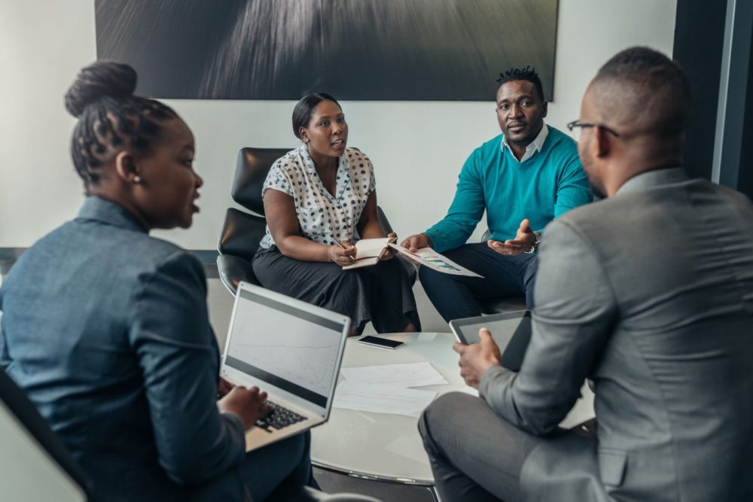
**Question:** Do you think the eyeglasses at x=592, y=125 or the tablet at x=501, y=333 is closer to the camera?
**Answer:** Looks like the eyeglasses.

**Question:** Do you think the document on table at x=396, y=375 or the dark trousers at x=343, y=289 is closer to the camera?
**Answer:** Looks like the document on table.

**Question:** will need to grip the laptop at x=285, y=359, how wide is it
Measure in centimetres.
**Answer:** Probably around 31.0 centimetres.

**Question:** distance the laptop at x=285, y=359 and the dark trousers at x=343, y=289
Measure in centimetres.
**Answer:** Estimated: 112.6 centimetres.

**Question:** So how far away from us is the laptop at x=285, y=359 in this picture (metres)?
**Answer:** Roughly 2.266 metres from the viewpoint.

